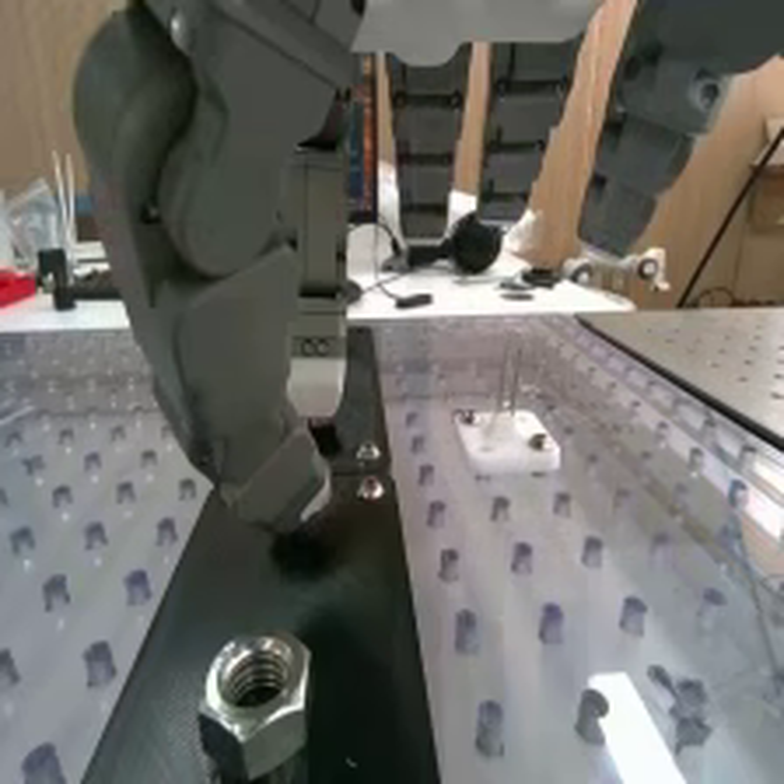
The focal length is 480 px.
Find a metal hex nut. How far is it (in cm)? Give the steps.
Location: (232, 726)
Opposite edges: (201, 707), (306, 707)
Size in the image = 306 − 201 = 105 px
True size ≈ 1.8 cm
Distance = focal length × true size / size in the image = 480 × 1.8 / 105 = 8.2 cm
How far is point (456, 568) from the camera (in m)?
0.152
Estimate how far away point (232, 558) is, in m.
0.142
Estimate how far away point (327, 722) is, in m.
0.099
